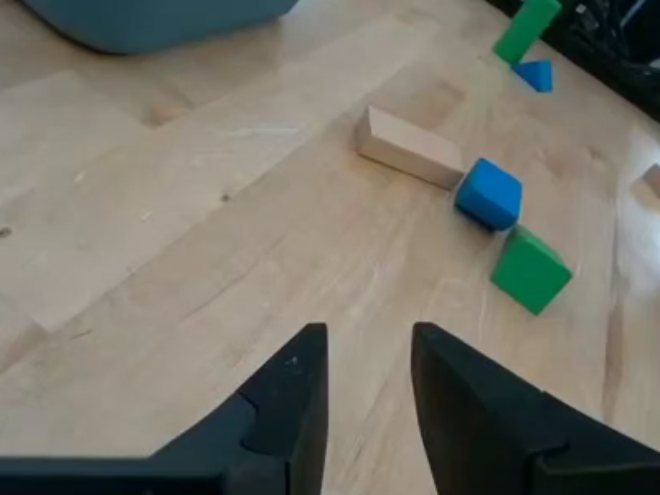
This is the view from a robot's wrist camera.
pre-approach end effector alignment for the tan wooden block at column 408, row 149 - 4 centimeters right, 1 centimeter up
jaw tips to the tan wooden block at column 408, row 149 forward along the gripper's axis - 19 centimeters
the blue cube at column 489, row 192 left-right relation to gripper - Right
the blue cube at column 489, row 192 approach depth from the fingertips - 18 centimeters
